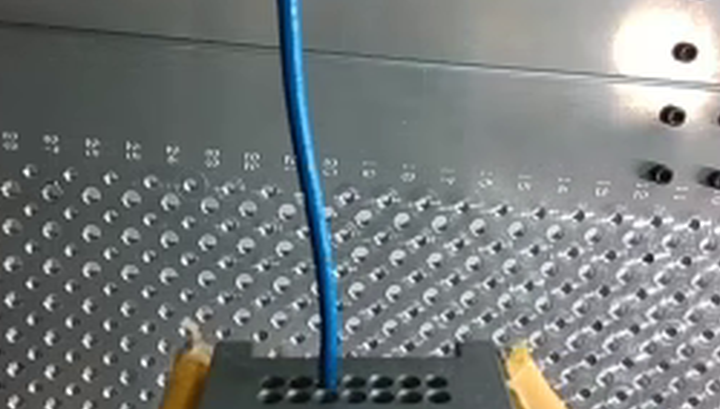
Q: how far away is the spot at (637, 396) from the camera in this shot
Options: 272 mm | 478 mm
A: 478 mm
Q: camera to the spot at (108, 108) distance pls
Options: 429 mm | 210 mm | 300 mm | 147 mm
A: 429 mm
Q: i need the depth for the spot at (511, 96)
Options: 1511 mm | 434 mm | 2818 mm | 810 mm
A: 434 mm
Q: Between the spot at (108, 108) and the spot at (105, 298), how far is it?
Options: 217 mm | 100 mm
A: 100 mm
Q: Say the depth of the spot at (444, 289).
Options: 841 mm | 250 mm | 136 mm | 458 mm
A: 458 mm
Q: From the camera, how far is the spot at (384, 168)?
Options: 441 mm | 231 mm
A: 441 mm
Q: what depth is the spot at (84, 93) at
Options: 428 mm | 262 mm
A: 428 mm
Q: Estimate how far from the lens the spot at (105, 298) is.
Options: 227 mm | 454 mm
A: 454 mm
